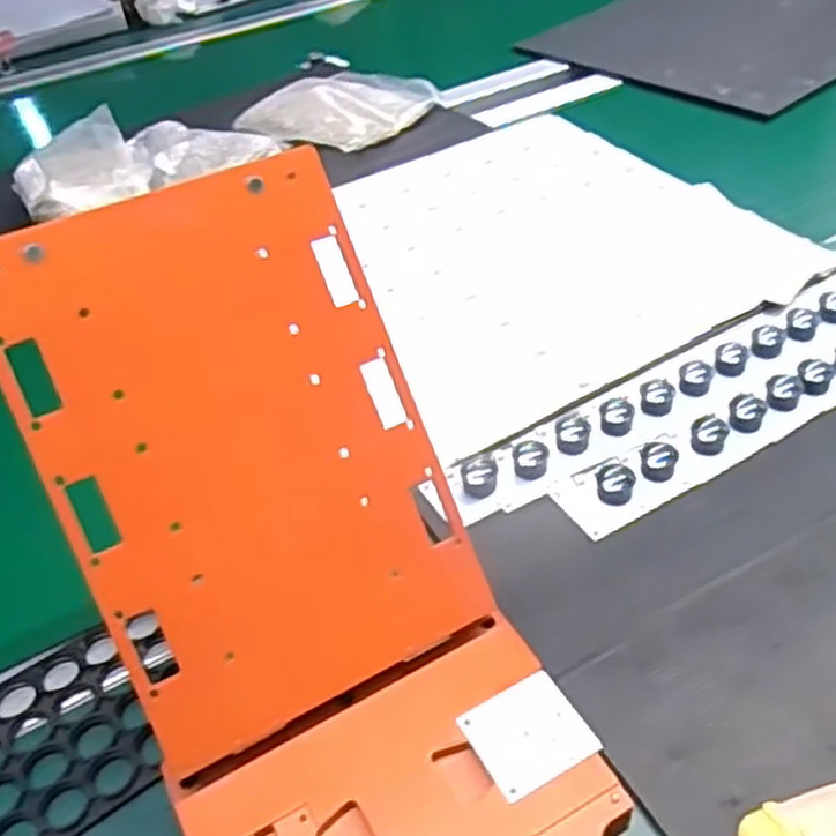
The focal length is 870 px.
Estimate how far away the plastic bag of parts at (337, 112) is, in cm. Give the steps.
Edges: (233, 127), (440, 101)
Actual size ≈ 22.6 cm
Size in pixels = √((440 - 233)² + (127 - 101)²) = 209 px
Distance from the camera = focal length × actual size / size in pixels = 870 × 22.6 / 209 = 94.1 cm
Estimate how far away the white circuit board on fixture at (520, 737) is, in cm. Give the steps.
Edges: (483, 766), (576, 709)
Actual size ≈ 4.8 cm
Size in pixels = √((576 - 483)² + (766 - 709)²) = 109 px
Distance from the camera = focal length × actual size / size in pixels = 870 × 4.8 / 109 = 38.3 cm
